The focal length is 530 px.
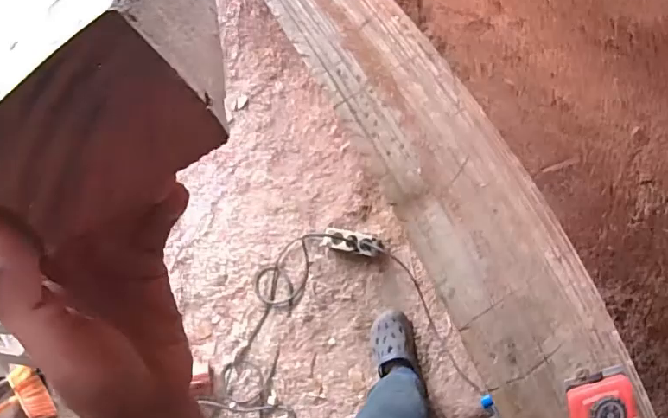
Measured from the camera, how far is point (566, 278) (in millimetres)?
613

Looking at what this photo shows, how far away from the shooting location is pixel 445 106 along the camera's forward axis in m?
0.734

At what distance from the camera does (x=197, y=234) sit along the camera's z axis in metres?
1.734

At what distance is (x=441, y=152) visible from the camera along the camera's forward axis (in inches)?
28.27

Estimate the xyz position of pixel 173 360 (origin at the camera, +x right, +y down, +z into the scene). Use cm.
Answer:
(-7.6, 7.2, 23.8)

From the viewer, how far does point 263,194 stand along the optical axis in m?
1.692

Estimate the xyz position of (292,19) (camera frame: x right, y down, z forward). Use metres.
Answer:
(-0.068, -0.332, 0.889)

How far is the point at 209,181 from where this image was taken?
1.772m

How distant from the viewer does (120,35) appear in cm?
12.4

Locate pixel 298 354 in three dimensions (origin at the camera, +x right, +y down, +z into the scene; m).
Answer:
(-0.105, 0.433, 1.552)

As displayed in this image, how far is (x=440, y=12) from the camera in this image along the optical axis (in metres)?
0.922

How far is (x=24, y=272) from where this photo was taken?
154 millimetres
